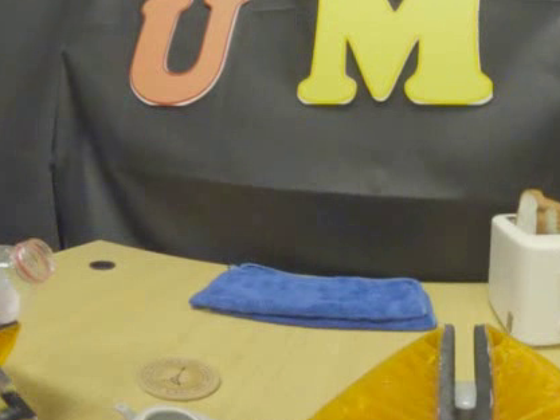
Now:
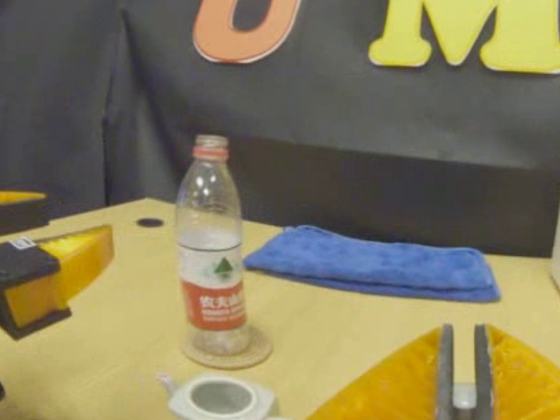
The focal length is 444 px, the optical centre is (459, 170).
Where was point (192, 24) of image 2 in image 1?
[129, 67]
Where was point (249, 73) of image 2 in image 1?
[184, 115]
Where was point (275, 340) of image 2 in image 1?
[223, 373]
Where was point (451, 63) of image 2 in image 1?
[377, 99]
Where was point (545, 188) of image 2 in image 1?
[476, 216]
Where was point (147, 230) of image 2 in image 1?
[100, 272]
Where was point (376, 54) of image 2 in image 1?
[305, 93]
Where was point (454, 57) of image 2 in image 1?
[379, 93]
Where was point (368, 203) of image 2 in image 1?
[306, 239]
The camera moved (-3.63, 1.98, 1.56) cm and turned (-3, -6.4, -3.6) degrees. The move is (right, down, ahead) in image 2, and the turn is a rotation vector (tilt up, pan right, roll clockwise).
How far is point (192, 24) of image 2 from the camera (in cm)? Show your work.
Same point in image 1: (129, 67)
Lens distortion: too large to triangulate
Depth by eye ≈ 86.6 cm
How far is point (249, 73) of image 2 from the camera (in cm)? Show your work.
Same point in image 1: (184, 115)
Lens distortion: too large to triangulate
Depth by eye ≈ 84.5 cm
